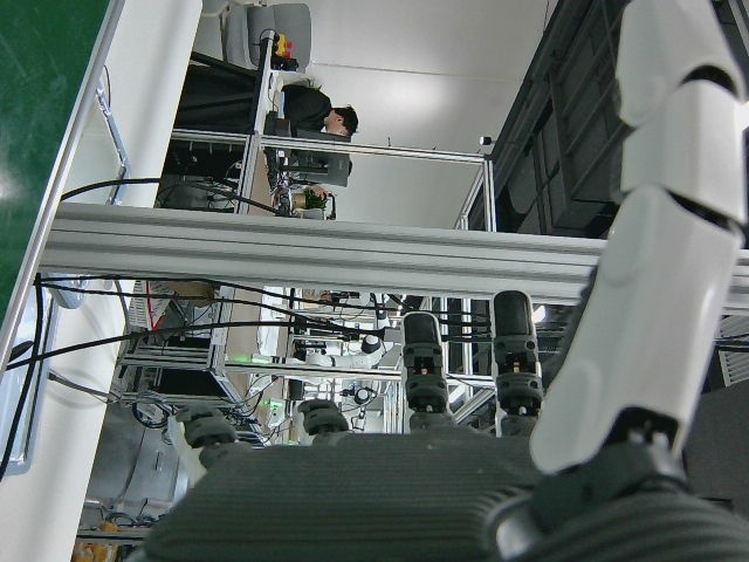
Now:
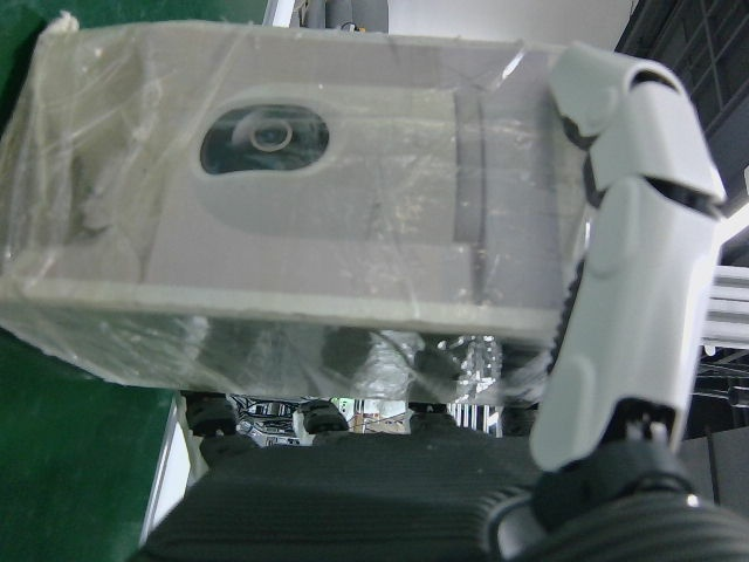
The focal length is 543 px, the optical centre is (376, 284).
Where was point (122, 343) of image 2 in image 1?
out of view
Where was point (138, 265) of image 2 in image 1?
out of view
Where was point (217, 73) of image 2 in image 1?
out of view
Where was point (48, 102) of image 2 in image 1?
out of view
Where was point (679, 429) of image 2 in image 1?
on the gripper
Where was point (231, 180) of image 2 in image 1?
out of view
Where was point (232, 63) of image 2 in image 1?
out of view
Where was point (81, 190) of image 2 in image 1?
out of view
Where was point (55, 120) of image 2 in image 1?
out of view
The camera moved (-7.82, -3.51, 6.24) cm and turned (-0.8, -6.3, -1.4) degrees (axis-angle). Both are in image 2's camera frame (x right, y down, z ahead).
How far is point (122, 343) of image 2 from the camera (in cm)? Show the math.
In image 1: out of view, so can't triangulate
Depth by eye ≈ 14.9 cm
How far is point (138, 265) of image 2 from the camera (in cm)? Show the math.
In image 1: out of view, so can't triangulate
Depth by eye ≈ 12.4 cm
